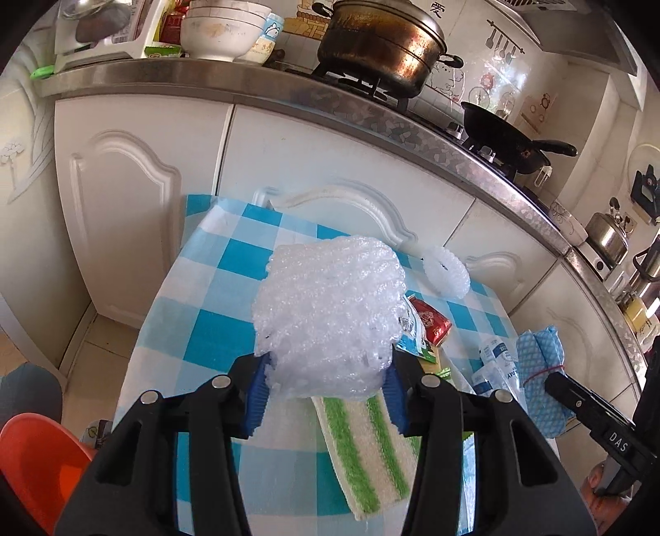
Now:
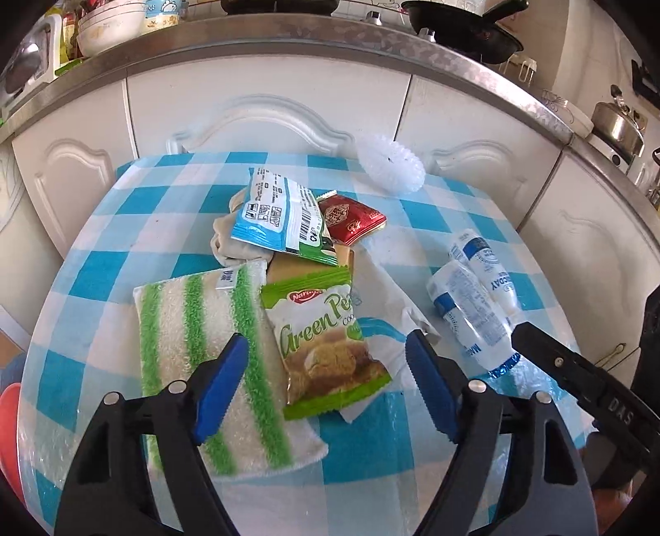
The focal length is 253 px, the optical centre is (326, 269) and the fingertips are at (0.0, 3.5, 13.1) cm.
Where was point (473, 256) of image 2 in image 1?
[498, 355]
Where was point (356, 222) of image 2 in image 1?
[438, 329]
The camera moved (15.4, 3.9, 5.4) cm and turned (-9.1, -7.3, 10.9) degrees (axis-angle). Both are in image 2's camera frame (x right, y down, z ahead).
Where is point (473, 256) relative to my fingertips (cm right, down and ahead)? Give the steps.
In image 1: (498, 355)
Lens distortion: too large to triangulate
Depth by eye ≈ 19.7 cm
Right of the camera ≈ 13.0 cm
Down from the camera ≈ -1.2 cm
Offset = (right, down, depth) − fingertips = (13.0, -1.2, 19.7) − (0.0, 3.5, 13.1) = (13.0, -4.7, 6.6) cm
Between the fingers? no
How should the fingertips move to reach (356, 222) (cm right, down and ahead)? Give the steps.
In image 1: (438, 329)
Lens distortion: too large to triangulate
Depth by eye ≈ 21.3 cm
Right of the camera = (x − centre x) × depth / focal length = (356 − 326) × 21.3 / 253 = 2.5 cm
Down from the camera = (y − centre y) × depth / focal length = (222 − 269) × 21.3 / 253 = -4.0 cm
Offset = (right, down, depth) − fingertips = (2.5, -4.0, 21.3) − (0.0, 3.5, 13.1) = (2.5, -7.5, 8.2) cm
Between the fingers? no
